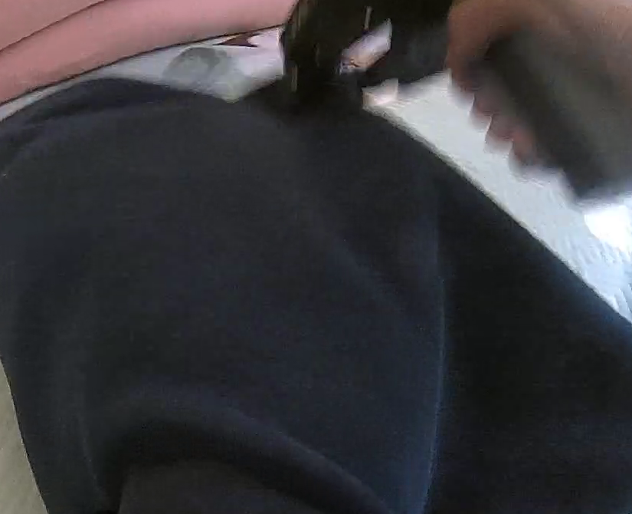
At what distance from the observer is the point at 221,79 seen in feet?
1.48

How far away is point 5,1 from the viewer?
38.2 centimetres

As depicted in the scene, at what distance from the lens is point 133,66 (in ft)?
1.58

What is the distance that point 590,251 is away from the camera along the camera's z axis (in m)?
0.30

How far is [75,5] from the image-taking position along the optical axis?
434 millimetres

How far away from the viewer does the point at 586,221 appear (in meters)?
0.32
